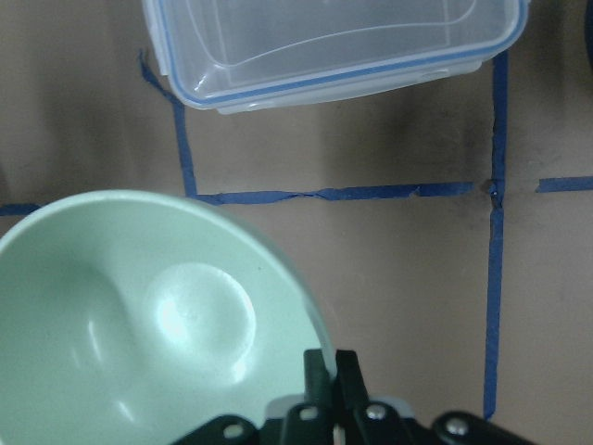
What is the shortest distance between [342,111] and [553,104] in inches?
5.92

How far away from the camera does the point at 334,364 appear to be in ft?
0.473

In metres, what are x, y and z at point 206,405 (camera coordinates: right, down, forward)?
(-0.043, 0.084, 0.193)

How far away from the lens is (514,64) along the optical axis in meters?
0.302

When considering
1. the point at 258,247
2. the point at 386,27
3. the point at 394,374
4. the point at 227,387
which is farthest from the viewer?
the point at 394,374

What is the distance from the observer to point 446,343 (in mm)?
354

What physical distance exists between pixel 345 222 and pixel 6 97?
0.306 meters

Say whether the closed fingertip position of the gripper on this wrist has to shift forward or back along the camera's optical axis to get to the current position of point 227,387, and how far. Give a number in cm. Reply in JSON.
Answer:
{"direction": "forward", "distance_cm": 3.3}

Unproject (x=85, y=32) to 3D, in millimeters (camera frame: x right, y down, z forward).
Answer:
(-173, -149, 340)

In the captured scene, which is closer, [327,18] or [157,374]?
[157,374]

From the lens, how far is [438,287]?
34.5 centimetres

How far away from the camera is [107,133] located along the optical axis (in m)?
0.356

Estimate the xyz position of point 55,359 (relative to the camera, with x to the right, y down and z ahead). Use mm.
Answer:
(-101, 57, 175)

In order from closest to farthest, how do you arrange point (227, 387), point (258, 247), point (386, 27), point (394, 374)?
point (258, 247), point (227, 387), point (386, 27), point (394, 374)

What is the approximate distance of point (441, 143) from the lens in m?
0.321

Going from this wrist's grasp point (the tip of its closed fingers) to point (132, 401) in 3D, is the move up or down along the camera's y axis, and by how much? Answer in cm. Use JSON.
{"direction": "down", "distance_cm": 2.1}

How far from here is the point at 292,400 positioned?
128mm

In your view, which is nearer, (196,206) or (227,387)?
(196,206)

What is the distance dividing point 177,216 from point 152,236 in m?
0.019

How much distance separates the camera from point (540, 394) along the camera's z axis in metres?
0.353

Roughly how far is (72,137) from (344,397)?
0.336m

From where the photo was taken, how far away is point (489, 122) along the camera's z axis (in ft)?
1.027

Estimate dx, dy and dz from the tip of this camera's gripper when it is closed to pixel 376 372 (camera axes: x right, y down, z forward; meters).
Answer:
(0.053, 0.071, 0.208)

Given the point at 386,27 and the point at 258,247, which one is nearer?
the point at 258,247

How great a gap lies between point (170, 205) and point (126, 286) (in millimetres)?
65

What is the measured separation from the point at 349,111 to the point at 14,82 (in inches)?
11.09

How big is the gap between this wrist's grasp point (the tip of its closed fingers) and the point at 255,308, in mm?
46
